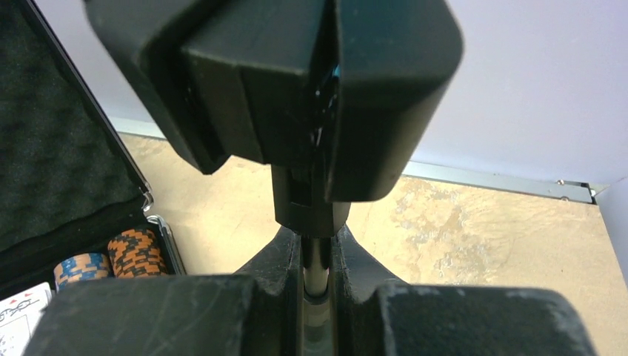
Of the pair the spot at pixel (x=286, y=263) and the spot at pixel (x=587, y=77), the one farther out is the spot at pixel (x=587, y=77).
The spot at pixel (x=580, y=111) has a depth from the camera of thirty-one centimetres.
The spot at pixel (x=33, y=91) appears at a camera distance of twenty-two centimetres.
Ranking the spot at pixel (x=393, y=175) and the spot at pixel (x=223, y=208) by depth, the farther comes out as the spot at pixel (x=223, y=208).
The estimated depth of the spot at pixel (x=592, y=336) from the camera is thirty-one centimetres.
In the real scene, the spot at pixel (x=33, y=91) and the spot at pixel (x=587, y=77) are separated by forty-four centimetres, point to point.
